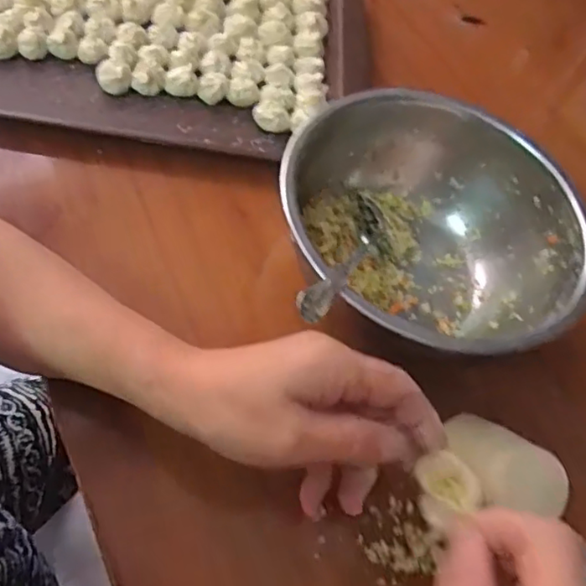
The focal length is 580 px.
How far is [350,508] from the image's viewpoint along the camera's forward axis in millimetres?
330

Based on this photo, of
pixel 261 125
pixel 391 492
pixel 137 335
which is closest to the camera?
pixel 137 335

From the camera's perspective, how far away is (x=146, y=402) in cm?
29.3

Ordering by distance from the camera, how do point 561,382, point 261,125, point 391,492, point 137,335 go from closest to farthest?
point 137,335 < point 391,492 < point 561,382 < point 261,125

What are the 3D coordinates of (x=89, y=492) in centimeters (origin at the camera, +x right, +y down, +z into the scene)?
(-11.9, 11.4, 33.1)

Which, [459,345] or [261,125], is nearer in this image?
[459,345]

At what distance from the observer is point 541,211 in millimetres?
420

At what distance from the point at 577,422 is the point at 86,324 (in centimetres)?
31.5

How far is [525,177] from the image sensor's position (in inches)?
16.74

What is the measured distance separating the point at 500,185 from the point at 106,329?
11.57 inches

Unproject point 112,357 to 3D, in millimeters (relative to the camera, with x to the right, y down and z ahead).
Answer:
(-94, 33, 292)

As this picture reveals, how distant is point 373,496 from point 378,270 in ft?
0.502

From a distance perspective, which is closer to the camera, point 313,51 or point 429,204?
point 429,204

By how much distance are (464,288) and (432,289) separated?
2.7 centimetres

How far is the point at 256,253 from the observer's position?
468mm

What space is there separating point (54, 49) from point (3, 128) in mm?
85

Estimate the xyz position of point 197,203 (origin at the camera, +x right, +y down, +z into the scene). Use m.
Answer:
(-0.079, -0.073, 0.457)

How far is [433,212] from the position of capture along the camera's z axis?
0.463 m

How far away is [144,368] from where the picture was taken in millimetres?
289

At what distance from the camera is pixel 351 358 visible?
11.39 inches

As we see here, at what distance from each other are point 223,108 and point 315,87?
0.080 m

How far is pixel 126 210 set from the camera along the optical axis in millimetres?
464

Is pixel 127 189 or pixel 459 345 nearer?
pixel 459 345
